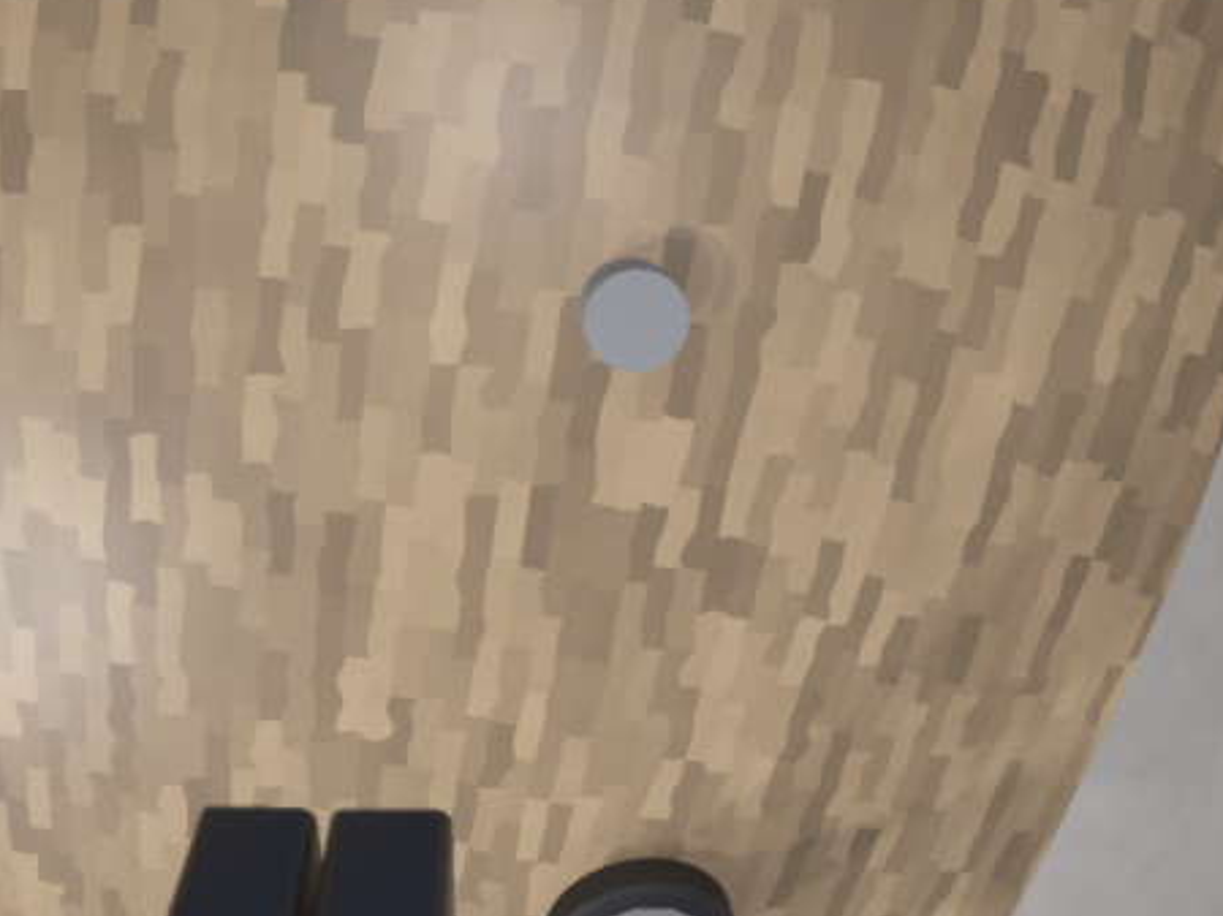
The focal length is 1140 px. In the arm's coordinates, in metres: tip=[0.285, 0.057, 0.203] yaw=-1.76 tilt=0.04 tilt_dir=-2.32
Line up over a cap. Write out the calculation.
Cap: pixel (634, 313)
Where the gripper would land: (414, 233)
Gap right in the image ≈ 0.071 m
Gap up in the image ≈ -0.024 m
Image right, in the arm's axes = (cos(yaw), sin(yaw)) = (cos(-1.76), sin(-1.76)) = (-0.188, -0.982)
Image up, in the arm's axes = (-sin(yaw), cos(yaw)) = (0.982, -0.188)
Move = gap right × image right + gap up × image up = 0.071 × (-0.188, -0.982) + (-0.024) × (0.982, -0.188) = (-0.037, -0.065) m
Goal = tip + move = (0.285, 0.057) + (-0.037, -0.065) = (0.248, -0.008) m
Distance to move = √((-0.037)² + (-0.065)²) = 0.075 m
Lined up before the move (within 0.02 m)? 0.075 ≥ 0.02, so no
